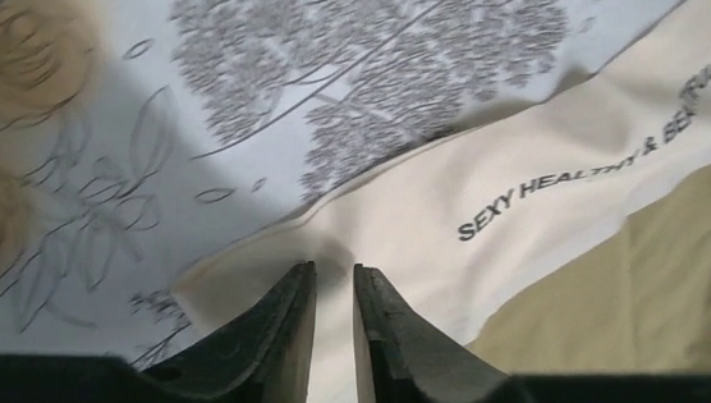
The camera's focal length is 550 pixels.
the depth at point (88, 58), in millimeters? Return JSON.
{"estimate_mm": 110}
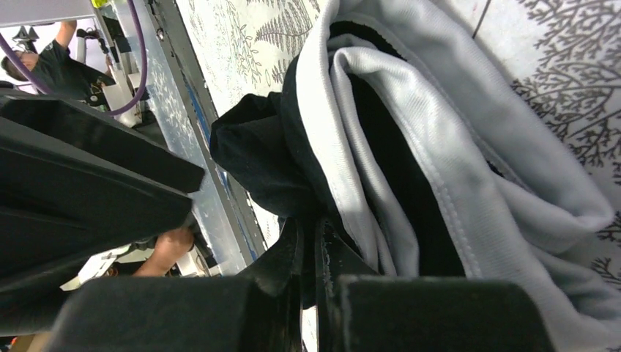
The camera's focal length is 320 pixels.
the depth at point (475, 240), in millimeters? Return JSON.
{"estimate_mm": 76}
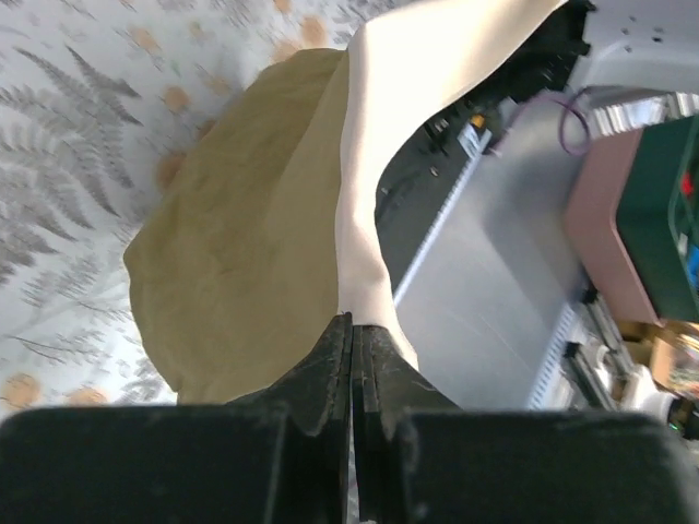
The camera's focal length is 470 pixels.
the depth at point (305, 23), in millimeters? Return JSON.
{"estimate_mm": 426}
